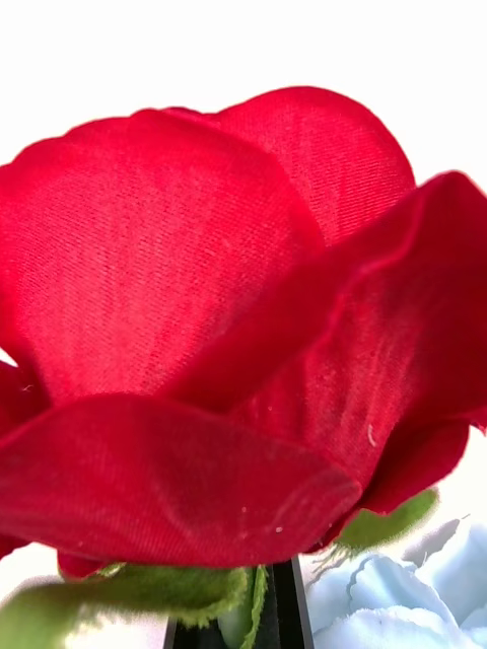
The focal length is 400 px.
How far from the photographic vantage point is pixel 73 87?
0.339 ft

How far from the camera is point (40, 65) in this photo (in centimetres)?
10.3

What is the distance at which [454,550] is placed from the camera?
4.12 inches

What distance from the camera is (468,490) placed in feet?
0.344

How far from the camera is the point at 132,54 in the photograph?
10.3cm

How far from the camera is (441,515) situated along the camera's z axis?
4.14 inches

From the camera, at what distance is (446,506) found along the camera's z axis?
0.105m

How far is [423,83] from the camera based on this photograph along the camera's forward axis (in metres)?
0.102

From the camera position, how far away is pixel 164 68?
0.337 ft
